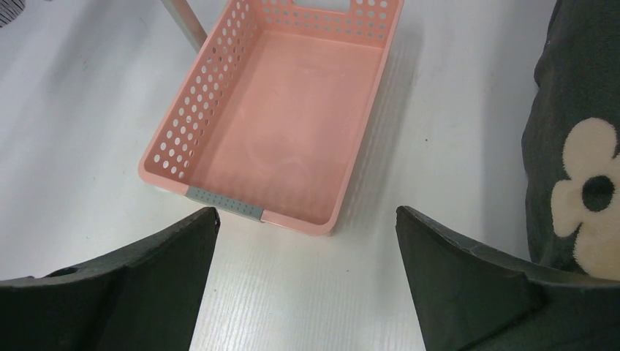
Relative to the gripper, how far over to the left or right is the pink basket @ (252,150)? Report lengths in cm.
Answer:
left 6.9
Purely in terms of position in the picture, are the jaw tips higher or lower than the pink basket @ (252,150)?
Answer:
lower
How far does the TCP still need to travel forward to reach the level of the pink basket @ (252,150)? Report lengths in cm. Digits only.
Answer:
19.7
